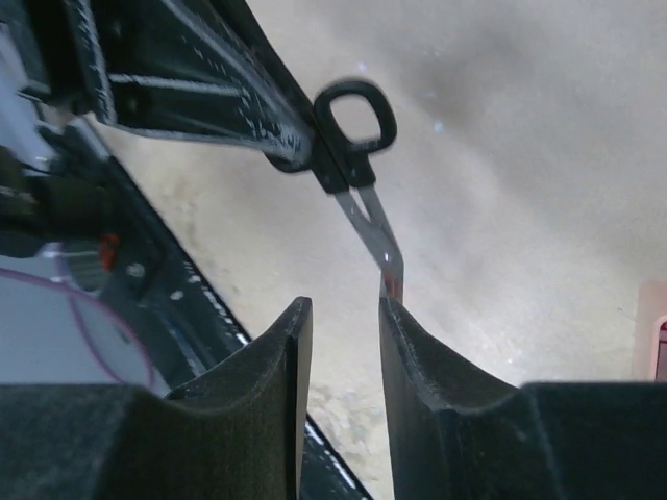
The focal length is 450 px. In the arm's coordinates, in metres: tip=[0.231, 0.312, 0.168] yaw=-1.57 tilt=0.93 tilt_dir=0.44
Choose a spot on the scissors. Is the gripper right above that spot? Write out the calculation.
Scissors: at (349, 151)
Going straight down, the gripper lands at: (474, 263)
Error right in the picture ≈ -0.021 m
Error up in the picture ≈ 0.056 m
Picture right, in the arm's axes = (cos(yaw), sin(yaw)) = (cos(-1.57), sin(-1.57)) = (0.001, -1.000)
Picture up, in the arm's axes = (-sin(yaw), cos(yaw)) = (1.000, 0.001)
Move = error right · picture right + error up · picture up = -0.021 · (0.001, -1.000) + 0.056 · (1.000, 0.001) = (0.056, 0.021) m
New position = tip + move = (0.231, 0.312) + (0.056, 0.021) = (0.287, 0.333) m
Distance to move = √(0.056² + 0.021²) = 0.060 m
Lined up (within 0.02 m)? 0.060 ≥ 0.02, so no
